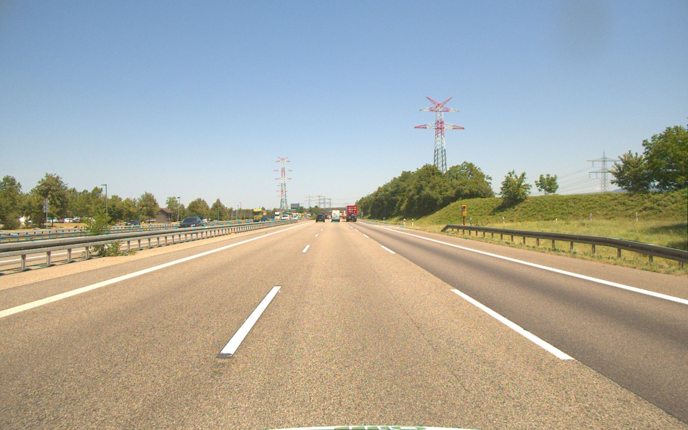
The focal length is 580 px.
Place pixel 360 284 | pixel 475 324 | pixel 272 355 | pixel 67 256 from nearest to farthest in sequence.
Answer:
pixel 272 355 < pixel 475 324 < pixel 360 284 < pixel 67 256

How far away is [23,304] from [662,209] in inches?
2478

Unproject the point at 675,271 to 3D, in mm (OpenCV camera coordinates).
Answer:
(8761, 1520, 15529)

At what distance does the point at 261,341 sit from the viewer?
23.2 ft

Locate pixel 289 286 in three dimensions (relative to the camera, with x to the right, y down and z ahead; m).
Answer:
(-1.30, 1.53, 12.47)

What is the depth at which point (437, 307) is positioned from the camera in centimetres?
973

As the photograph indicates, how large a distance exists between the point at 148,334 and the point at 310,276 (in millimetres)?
7283

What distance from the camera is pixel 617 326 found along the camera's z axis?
804cm

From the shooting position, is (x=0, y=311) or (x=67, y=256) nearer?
(x=0, y=311)

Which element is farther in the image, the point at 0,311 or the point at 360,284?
the point at 360,284

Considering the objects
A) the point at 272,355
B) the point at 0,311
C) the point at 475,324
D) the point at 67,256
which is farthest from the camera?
the point at 67,256

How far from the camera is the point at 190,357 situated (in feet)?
20.3

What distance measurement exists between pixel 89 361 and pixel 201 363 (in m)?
1.17

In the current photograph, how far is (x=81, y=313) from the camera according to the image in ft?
29.0

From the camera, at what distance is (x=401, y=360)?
6.16 meters

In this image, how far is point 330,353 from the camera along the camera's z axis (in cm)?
640

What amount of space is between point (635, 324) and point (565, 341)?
1.80 meters

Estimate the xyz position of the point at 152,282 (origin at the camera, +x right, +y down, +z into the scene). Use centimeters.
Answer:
(-438, 149, 1284)

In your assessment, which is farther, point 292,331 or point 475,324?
point 475,324

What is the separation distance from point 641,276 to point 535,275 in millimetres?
2615

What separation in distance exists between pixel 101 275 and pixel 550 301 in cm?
1036

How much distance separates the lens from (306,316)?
8661mm

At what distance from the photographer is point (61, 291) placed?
11167 millimetres
